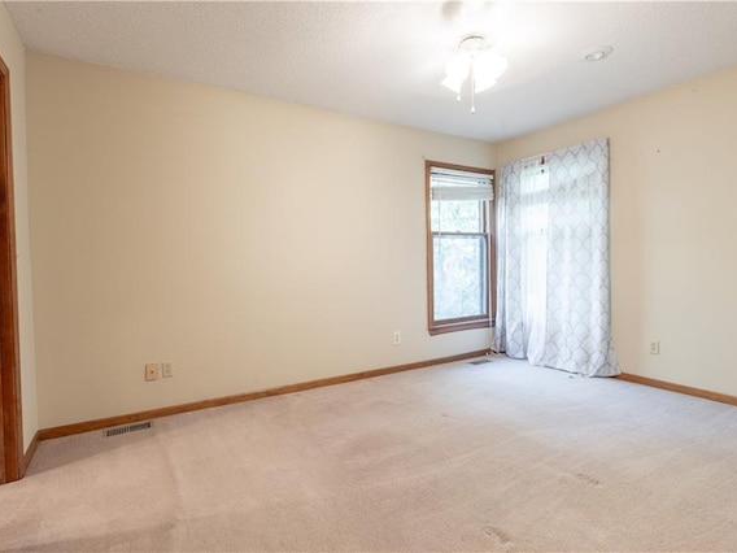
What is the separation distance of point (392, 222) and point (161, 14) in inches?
96.0

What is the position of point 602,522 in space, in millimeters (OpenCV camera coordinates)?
(951, 999, 1688)

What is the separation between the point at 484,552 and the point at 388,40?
105 inches

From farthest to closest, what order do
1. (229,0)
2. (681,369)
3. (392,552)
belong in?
(681,369) > (229,0) > (392,552)

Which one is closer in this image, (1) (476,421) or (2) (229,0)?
(2) (229,0)

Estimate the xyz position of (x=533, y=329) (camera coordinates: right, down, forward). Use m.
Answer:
(1.72, 0.55, 4.32)

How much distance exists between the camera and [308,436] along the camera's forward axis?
2585 mm

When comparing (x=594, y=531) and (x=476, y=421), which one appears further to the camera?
(x=476, y=421)

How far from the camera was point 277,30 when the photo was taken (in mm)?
2410

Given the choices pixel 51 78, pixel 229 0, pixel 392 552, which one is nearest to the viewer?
pixel 392 552

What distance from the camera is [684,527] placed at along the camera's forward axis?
165 centimetres

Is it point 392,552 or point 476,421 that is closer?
point 392,552

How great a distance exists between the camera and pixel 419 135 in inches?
167

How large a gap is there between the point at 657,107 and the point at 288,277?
334 cm

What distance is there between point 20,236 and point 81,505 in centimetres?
151

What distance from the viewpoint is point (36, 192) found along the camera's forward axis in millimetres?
2588

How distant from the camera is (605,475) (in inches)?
80.7

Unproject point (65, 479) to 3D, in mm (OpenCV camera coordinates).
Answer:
(-1523, 1021, 2097)

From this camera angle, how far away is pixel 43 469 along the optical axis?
2205 millimetres

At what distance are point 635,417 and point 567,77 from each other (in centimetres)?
247

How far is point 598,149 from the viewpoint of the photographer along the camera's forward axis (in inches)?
148

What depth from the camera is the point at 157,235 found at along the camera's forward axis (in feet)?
9.68

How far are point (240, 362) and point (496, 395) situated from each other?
2.04 m
